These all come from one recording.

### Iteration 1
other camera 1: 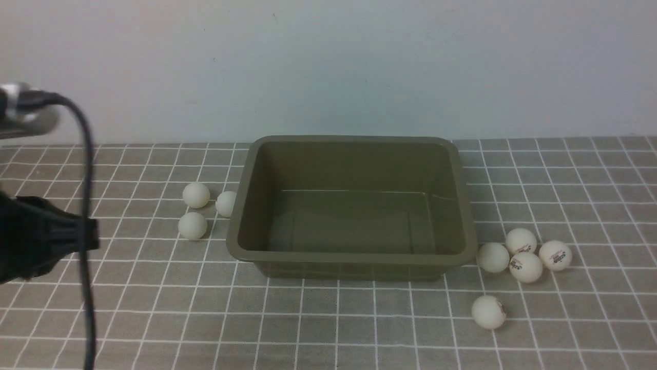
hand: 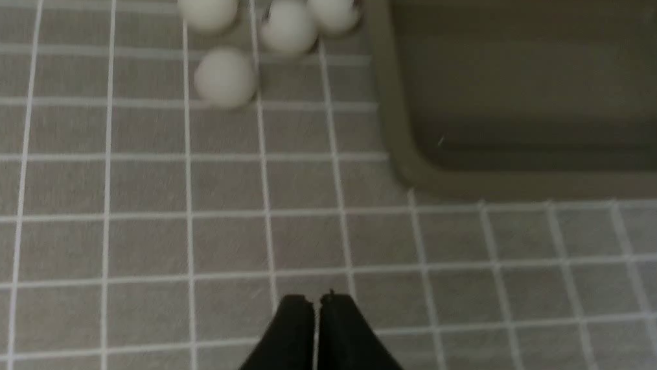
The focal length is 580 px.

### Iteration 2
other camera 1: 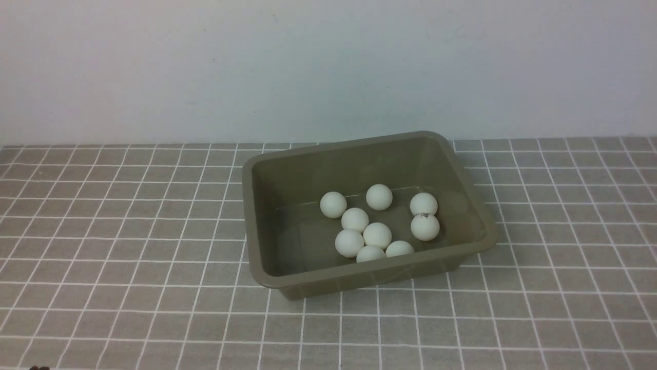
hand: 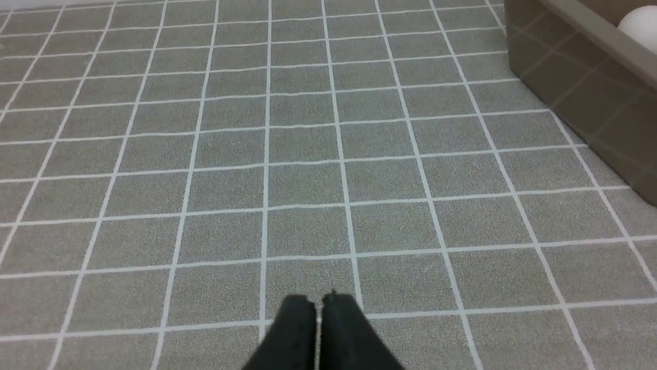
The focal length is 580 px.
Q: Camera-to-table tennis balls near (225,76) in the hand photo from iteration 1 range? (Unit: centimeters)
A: approximately 38.7 cm
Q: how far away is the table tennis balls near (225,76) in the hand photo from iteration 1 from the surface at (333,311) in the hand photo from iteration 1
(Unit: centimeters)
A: approximately 30.4 cm
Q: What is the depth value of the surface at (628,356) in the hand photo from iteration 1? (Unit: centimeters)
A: approximately 38.5 cm
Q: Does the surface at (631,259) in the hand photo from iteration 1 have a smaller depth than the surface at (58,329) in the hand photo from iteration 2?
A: no
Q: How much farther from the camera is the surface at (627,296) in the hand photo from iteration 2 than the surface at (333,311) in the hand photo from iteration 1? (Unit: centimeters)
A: 17.9 cm
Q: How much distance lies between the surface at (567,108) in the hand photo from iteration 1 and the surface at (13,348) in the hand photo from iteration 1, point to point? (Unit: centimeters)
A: approximately 41.1 cm
